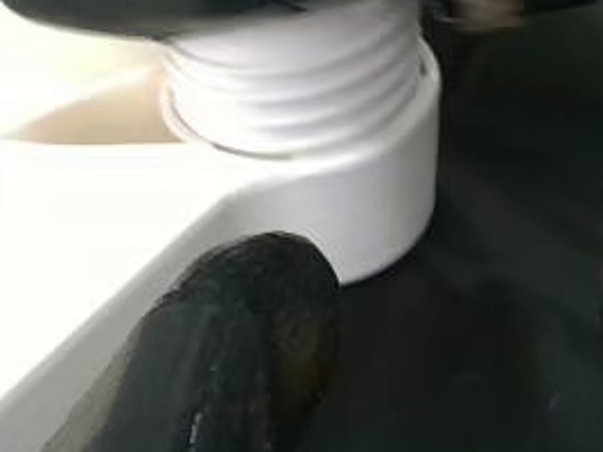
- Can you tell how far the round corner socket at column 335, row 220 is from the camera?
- 16.4 centimeters
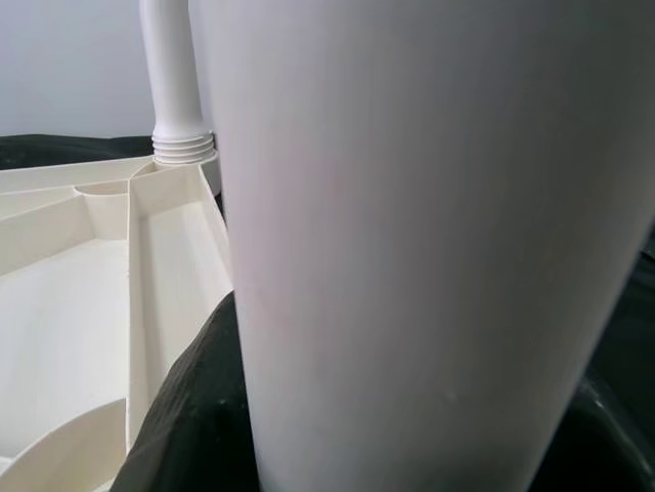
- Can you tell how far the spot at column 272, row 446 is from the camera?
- 5.8 centimeters
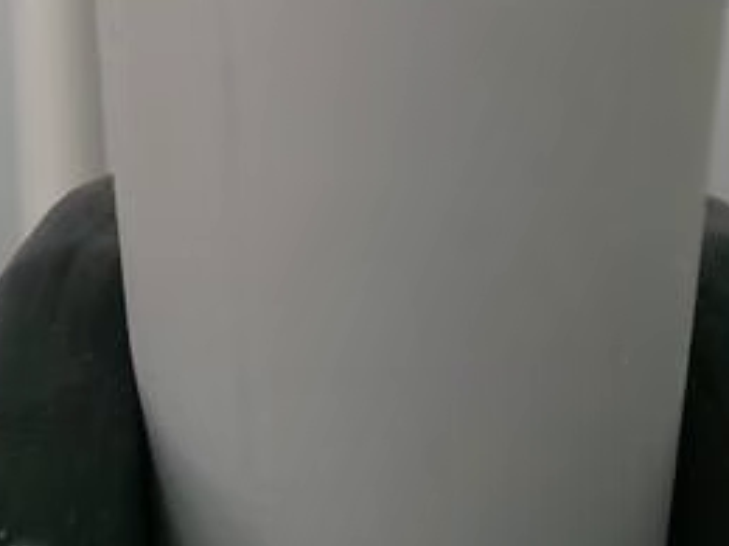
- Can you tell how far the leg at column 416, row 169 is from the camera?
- 5.5 centimeters
